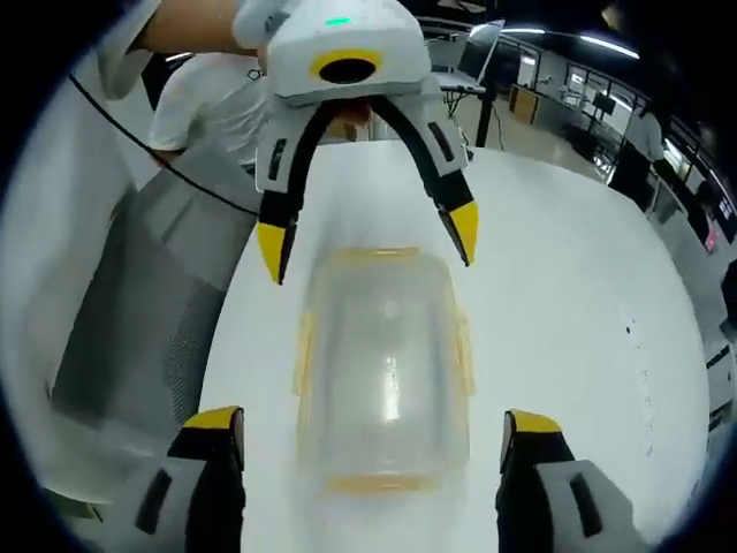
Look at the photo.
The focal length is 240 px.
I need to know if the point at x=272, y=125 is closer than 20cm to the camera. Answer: Yes
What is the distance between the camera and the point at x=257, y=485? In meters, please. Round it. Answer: 0.16m
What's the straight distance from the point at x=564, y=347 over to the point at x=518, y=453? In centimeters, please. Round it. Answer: 23cm
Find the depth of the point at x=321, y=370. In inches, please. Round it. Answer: 9in
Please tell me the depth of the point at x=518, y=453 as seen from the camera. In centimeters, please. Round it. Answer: 6cm
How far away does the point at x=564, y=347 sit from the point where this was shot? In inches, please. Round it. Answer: 8in
